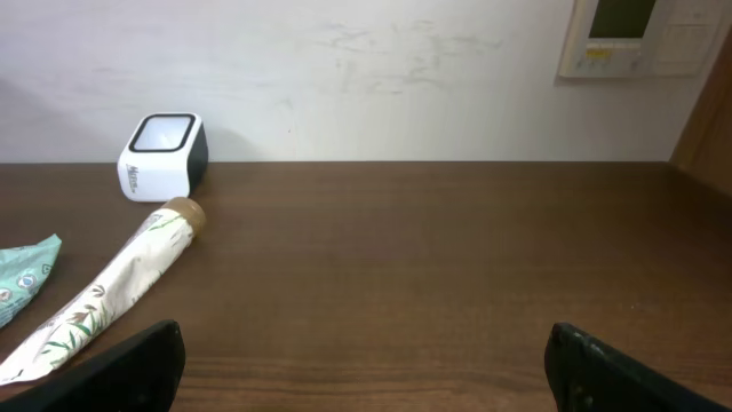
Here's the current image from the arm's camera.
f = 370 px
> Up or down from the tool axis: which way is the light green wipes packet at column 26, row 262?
down
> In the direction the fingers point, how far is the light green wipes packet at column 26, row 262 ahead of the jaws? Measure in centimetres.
approx. 20.8 centimetres
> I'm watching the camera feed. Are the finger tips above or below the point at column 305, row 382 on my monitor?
above
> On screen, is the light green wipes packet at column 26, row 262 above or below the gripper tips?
above
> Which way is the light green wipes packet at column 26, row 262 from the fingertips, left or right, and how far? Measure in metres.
0.306 metres to the left
